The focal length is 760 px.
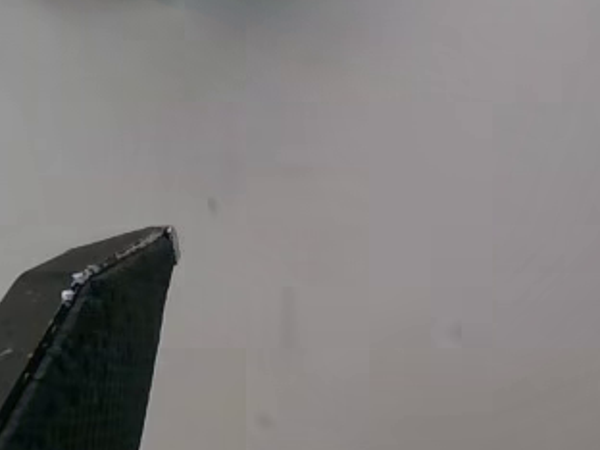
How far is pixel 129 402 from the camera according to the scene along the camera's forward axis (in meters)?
0.087

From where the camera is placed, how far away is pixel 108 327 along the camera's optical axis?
0.081 meters

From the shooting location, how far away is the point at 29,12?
206 millimetres

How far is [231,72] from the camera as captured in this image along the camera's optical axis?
20.9 cm

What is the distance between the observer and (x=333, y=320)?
19.4 centimetres

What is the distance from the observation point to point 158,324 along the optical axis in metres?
0.098

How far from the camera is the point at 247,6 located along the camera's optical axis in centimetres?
21.5

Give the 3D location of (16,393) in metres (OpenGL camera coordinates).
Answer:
(-0.023, -0.014, -0.065)

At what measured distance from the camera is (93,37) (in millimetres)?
207

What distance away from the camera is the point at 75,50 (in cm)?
20.5
